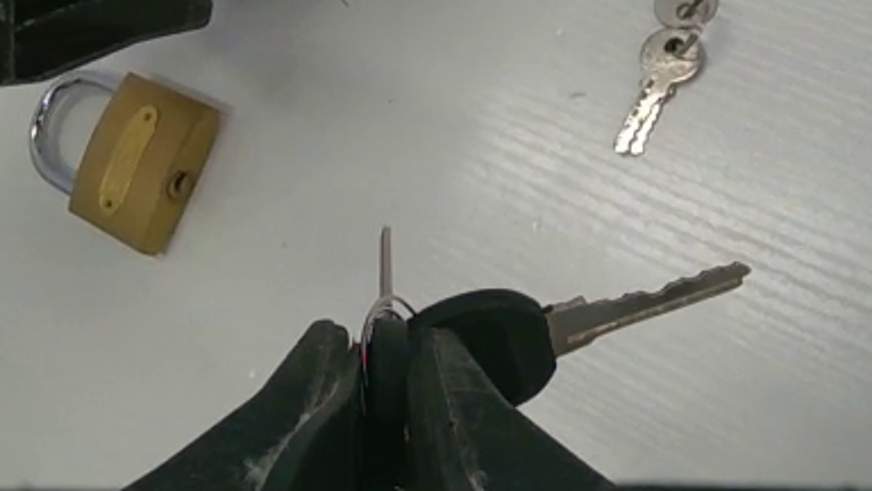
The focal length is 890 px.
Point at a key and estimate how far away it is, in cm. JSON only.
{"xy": [673, 51], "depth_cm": 29.3}
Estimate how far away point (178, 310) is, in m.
0.365
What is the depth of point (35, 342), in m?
0.399
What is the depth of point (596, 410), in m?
0.283
